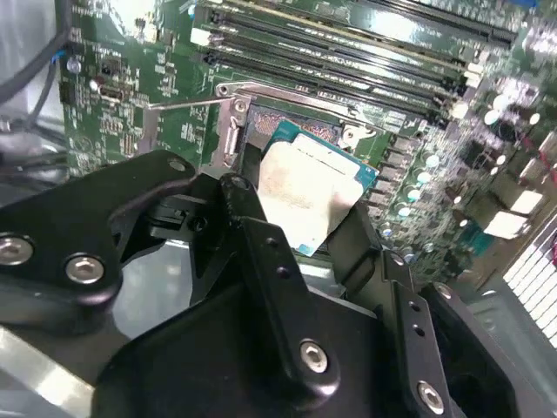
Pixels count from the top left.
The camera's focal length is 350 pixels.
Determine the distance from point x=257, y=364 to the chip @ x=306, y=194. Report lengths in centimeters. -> 8.9
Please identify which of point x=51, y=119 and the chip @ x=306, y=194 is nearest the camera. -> chip @ x=306, y=194
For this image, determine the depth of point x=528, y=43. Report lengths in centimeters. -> 19.1
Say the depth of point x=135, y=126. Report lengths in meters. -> 0.222
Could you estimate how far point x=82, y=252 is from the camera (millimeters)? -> 65
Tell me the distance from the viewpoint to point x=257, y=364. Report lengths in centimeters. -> 6.6
